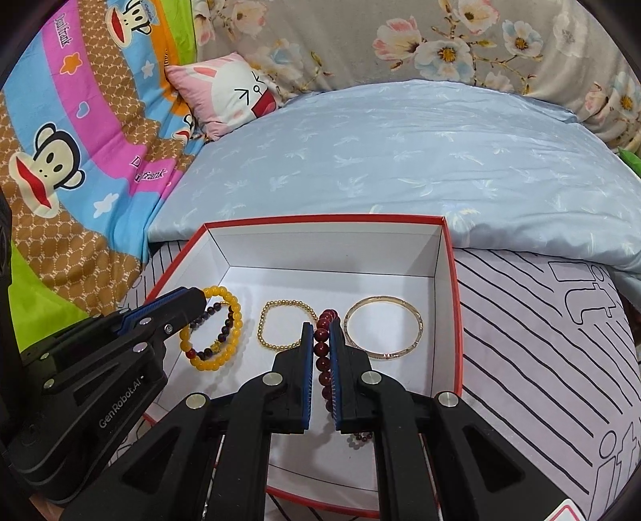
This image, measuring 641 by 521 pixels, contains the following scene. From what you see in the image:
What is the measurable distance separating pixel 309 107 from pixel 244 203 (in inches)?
21.87

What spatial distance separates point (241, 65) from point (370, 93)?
1.649ft

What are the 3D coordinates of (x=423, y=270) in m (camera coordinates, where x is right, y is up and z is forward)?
(0.088, -0.001, 0.203)

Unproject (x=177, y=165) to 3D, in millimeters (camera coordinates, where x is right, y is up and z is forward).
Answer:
(-341, 245, 478)

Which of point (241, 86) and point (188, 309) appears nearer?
point (188, 309)

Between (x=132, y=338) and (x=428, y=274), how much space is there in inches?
8.44

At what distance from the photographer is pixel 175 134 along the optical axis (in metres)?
0.534

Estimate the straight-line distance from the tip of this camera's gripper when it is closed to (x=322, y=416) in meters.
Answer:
0.065

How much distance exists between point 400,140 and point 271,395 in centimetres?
40.1

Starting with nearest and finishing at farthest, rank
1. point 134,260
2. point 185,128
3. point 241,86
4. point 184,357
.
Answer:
point 184,357 → point 134,260 → point 185,128 → point 241,86

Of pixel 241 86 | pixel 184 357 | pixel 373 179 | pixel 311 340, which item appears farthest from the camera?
pixel 241 86

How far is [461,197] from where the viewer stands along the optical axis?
0.218 meters

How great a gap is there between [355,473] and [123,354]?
0.471 ft

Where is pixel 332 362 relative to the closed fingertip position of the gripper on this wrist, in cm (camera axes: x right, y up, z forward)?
(0.3, 0.1, -4.0)

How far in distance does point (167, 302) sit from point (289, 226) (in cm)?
12.1

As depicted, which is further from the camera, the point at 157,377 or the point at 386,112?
the point at 386,112

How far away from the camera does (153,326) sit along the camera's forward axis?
3.75 inches

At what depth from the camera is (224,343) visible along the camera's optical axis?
0.202m

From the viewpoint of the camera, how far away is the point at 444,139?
0.333 meters

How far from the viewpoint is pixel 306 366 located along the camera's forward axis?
0.282ft

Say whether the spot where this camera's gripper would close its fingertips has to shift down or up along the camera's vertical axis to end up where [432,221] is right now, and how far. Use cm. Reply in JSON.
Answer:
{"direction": "up", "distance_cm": 7.2}

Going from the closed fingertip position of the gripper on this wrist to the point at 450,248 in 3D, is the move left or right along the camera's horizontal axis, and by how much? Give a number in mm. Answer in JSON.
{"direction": "right", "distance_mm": 81}

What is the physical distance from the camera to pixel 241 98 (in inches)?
26.00

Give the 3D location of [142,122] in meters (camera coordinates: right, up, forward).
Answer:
(-0.493, 0.403, 0.457)

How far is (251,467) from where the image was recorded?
0.042m

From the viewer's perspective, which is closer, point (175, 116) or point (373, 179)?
point (373, 179)

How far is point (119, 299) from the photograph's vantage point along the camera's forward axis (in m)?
0.308
